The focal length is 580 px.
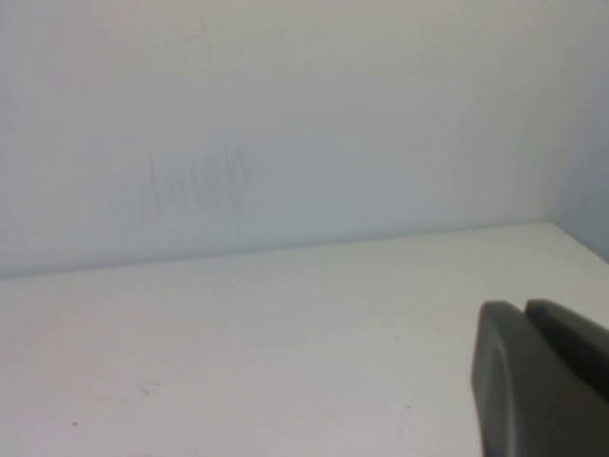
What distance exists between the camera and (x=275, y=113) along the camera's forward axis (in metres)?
0.66

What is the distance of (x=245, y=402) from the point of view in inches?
19.07

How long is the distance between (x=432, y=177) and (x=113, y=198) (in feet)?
1.27

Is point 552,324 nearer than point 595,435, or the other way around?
point 595,435

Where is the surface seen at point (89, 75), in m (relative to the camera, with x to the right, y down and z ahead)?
(-0.224, -0.174, 0.614)

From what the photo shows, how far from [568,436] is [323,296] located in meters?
0.58

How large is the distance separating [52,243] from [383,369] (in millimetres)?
434

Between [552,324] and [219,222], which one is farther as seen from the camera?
[219,222]

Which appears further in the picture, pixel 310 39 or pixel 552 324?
pixel 310 39

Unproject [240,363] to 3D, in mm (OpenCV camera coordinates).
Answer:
(-58, 114, 536)

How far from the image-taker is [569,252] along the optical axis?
702 mm

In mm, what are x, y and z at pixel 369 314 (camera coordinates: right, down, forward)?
(70, 77, 602)

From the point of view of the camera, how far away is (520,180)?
74.3 cm

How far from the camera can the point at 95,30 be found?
0.59 metres

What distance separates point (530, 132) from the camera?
712mm

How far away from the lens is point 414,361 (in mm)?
519

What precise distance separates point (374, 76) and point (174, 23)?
222 millimetres

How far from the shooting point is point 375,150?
2.278 ft

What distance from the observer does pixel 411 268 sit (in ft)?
2.28

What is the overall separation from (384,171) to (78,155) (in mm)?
359

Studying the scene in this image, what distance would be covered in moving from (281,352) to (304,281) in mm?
147

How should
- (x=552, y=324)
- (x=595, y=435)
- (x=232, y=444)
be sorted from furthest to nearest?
(x=232, y=444)
(x=552, y=324)
(x=595, y=435)

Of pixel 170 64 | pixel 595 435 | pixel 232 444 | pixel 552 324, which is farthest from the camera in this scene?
pixel 170 64
